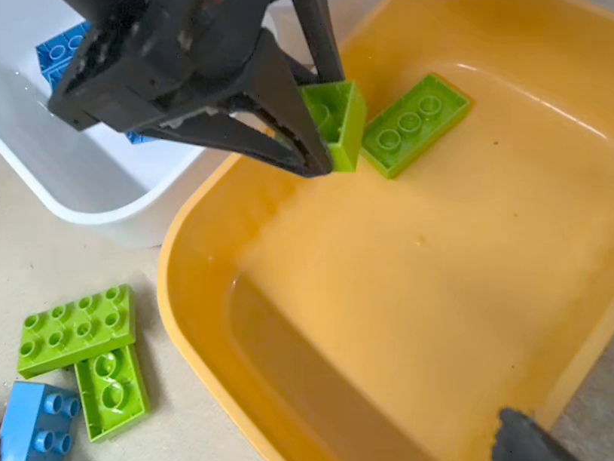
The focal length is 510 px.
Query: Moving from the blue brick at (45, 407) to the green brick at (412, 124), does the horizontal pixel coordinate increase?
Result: yes
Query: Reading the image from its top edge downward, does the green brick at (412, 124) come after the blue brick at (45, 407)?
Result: no
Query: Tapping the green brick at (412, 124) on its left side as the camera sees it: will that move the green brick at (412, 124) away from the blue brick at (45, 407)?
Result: yes
